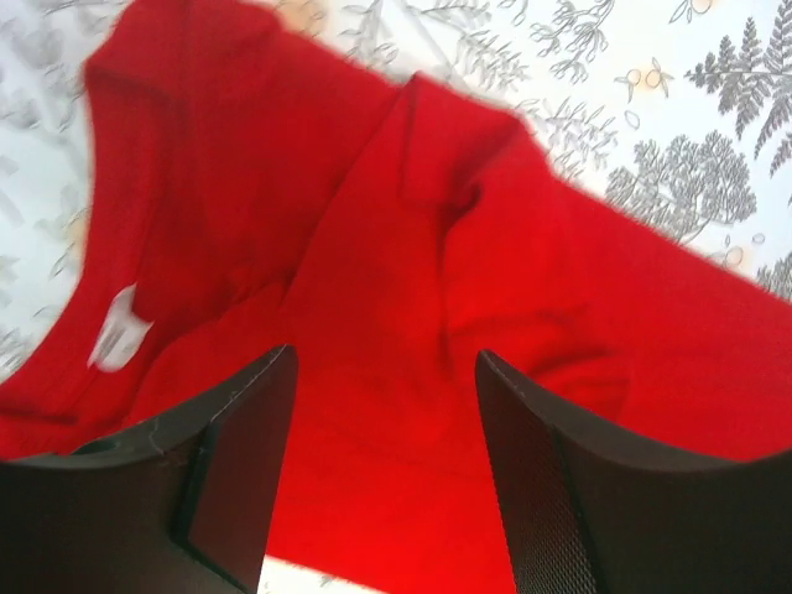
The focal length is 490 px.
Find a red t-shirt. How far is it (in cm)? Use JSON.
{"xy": [301, 201], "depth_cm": 19.3}
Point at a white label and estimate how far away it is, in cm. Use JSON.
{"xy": [121, 334], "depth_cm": 18.2}
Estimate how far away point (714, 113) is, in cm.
20.8
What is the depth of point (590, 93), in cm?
20.0
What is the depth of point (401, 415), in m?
0.23
